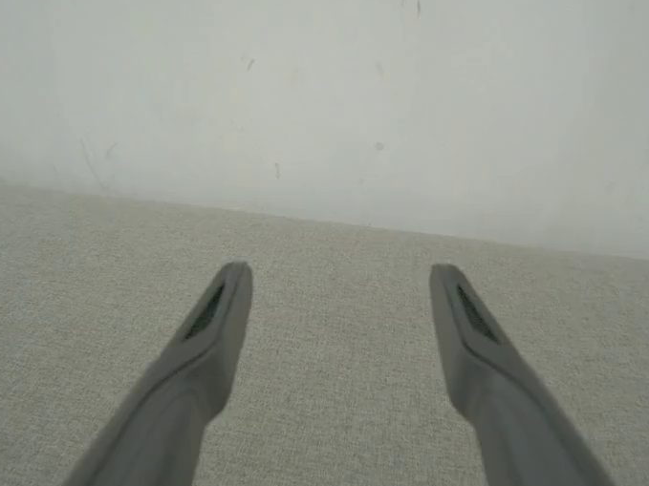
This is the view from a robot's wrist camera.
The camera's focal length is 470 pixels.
The photo places point 339,95 at a depth of 0.519 metres.
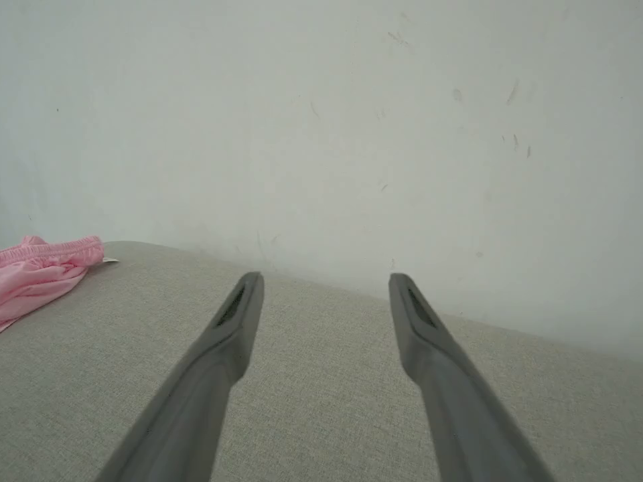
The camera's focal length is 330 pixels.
The photo places point 179,420 at a depth of 0.063 metres.
